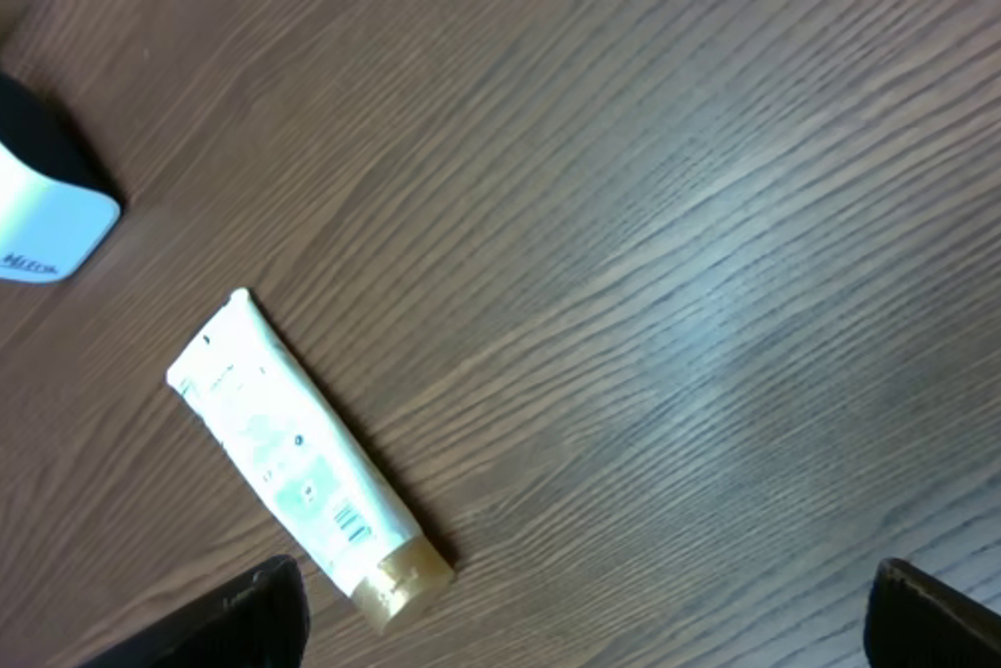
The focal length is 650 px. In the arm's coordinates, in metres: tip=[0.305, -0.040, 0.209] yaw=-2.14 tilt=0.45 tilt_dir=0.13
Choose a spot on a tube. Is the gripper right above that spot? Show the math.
Tube: pixel (236, 375)
Spot straight below the gripper: (725, 393)
Gap right in the image ≈ -0.275 m
Gap up in the image ≈ -0.001 m
Image right, in the arm's axes = (cos(yaw), sin(yaw)) = (cos(-2.14), sin(-2.14)) = (-0.539, -0.842)
Image up, in the arm's axes = (-sin(yaw), cos(yaw)) = (0.842, -0.539)
Move = gap right × image right + gap up × image up = -0.275 × (-0.539, -0.842) + (-0.001) × (0.842, -0.539) = (0.147, 0.232) m
Goal = tip + move = (0.305, -0.040) + (0.147, 0.232) = (0.452, 0.192) m
Distance to move = √(0.147² + 0.232²) = 0.275 m
Lined up (within 0.02 m)? 0.275 ≥ 0.02, so no
